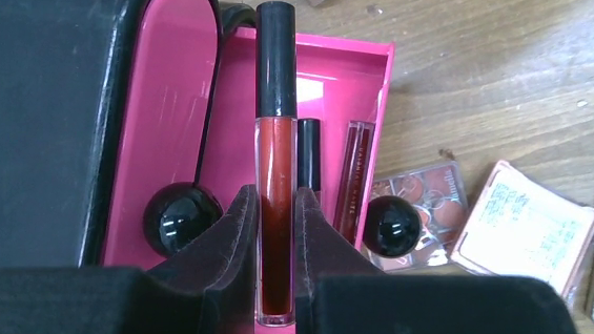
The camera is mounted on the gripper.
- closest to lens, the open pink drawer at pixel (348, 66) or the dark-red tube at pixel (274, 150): dark-red tube
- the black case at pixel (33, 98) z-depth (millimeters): 137
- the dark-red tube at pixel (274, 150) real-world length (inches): 4
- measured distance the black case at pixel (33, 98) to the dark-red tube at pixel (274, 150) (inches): 3
